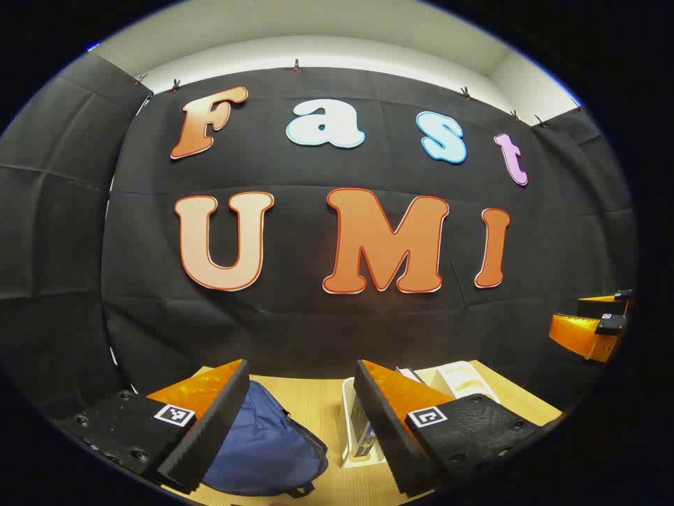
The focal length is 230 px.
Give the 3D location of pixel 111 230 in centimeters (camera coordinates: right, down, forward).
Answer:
(-78.8, -9.8, 48.8)

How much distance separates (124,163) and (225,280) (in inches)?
27.44

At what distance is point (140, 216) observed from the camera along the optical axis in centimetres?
53.9

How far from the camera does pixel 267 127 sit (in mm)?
624

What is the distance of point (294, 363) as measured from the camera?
67.1cm

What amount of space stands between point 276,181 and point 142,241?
51.5 centimetres

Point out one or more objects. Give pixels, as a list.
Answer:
- schoolbag (264,450)

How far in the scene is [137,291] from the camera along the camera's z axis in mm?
528

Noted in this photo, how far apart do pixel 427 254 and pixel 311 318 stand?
42.0 cm

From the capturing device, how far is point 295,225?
62.9 centimetres

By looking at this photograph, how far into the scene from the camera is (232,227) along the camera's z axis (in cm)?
60.7

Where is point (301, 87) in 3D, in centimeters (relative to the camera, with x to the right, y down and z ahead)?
(-10.1, -74.0, 64.7)

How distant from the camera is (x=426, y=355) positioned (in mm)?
717

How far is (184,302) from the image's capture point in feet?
1.914

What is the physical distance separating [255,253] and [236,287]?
0.426 ft
